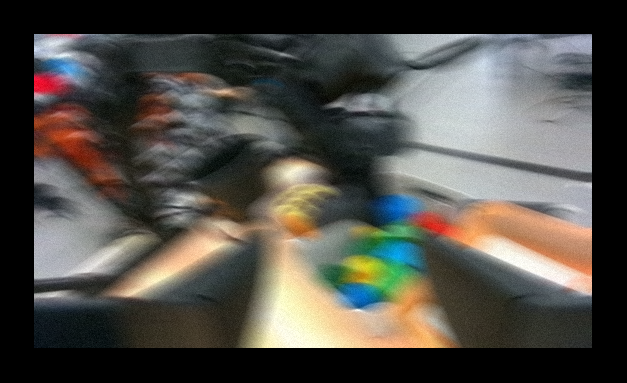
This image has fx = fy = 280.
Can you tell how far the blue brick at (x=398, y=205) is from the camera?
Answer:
34.2 cm
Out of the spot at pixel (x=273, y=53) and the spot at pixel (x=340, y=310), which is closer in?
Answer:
The spot at pixel (x=273, y=53)
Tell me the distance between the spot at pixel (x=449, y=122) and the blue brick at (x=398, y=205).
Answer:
209.8 cm
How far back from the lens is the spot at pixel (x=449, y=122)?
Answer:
213.9 cm
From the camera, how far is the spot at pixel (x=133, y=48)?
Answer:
31.0 cm
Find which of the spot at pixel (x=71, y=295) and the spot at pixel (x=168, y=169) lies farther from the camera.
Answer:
The spot at pixel (x=168, y=169)
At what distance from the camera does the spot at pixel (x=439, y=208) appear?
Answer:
37.5 cm
